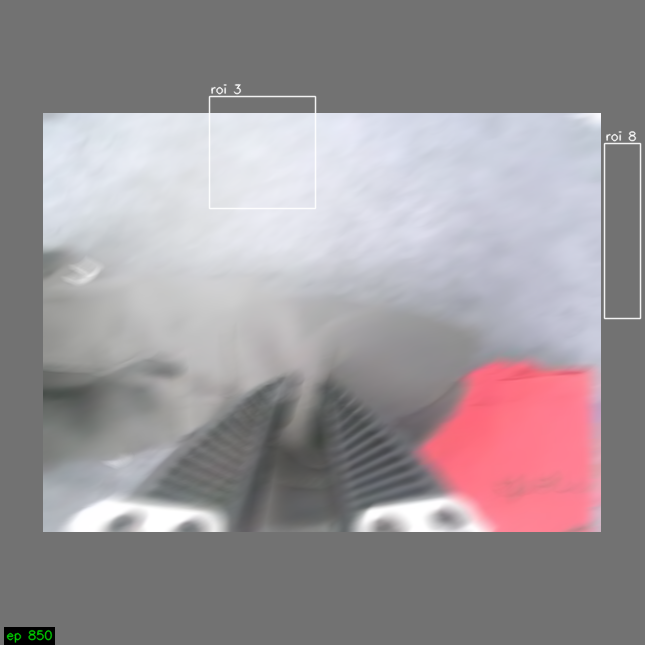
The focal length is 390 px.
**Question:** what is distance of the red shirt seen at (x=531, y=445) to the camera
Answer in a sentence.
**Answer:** Its depth is about 27.7 cm.

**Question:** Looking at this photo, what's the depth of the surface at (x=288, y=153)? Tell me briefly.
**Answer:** 31.4 cm, roughly.

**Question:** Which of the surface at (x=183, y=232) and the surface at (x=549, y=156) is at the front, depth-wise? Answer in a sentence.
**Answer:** The closer one is the surface at (x=183, y=232).

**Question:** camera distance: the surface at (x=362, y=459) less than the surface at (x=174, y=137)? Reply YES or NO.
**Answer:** YES

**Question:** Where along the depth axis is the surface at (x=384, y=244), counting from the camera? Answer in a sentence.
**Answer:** It's about 32.1 cm away.

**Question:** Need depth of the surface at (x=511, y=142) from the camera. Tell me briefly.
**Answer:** 34.3 cm, roughly.

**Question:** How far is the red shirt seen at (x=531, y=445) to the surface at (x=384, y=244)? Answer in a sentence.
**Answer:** They're about 18.4 cm apart.

